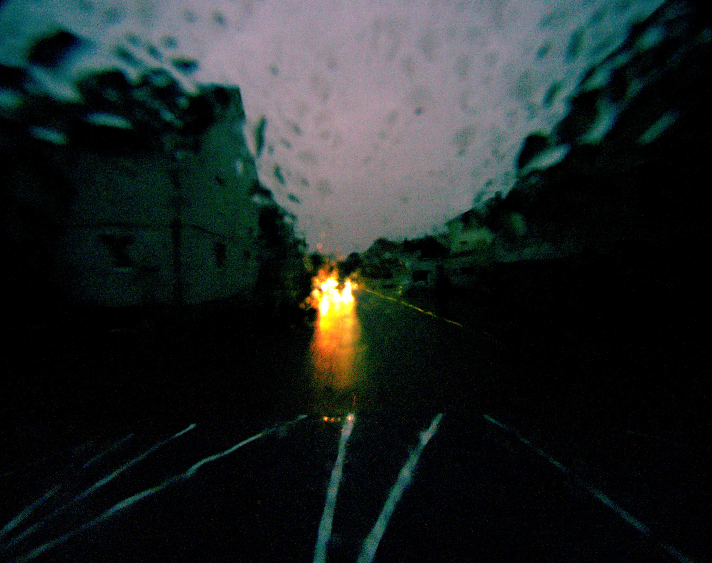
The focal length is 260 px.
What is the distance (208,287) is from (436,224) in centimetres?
6421

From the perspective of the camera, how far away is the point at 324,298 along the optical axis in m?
23.0

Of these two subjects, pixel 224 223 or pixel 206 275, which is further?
pixel 224 223

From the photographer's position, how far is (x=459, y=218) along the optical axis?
39185mm

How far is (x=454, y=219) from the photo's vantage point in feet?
132

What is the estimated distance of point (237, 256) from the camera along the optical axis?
13147 millimetres

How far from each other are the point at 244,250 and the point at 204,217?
4396mm

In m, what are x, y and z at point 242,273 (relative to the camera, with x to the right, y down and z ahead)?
(-5.98, -0.44, 13.83)

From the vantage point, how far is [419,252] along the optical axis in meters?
47.5

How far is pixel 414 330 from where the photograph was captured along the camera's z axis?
841cm

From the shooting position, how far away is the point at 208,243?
1008 cm

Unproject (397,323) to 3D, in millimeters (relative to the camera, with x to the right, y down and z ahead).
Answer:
(1526, 1541, 9800)

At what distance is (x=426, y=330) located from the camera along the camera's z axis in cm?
835

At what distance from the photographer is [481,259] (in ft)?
68.8

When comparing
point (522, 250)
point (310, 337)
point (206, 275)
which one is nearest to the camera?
point (310, 337)

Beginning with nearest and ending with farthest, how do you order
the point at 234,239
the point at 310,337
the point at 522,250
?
the point at 310,337 < the point at 234,239 < the point at 522,250

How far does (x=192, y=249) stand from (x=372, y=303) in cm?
1114

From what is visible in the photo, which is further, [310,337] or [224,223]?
[224,223]

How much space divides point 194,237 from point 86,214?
335 cm

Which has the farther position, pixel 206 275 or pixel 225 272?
pixel 225 272

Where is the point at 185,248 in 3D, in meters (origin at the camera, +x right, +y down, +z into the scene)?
(-5.83, -1.11, 8.93)

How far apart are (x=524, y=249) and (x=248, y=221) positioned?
1475cm

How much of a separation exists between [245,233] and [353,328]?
9023 millimetres
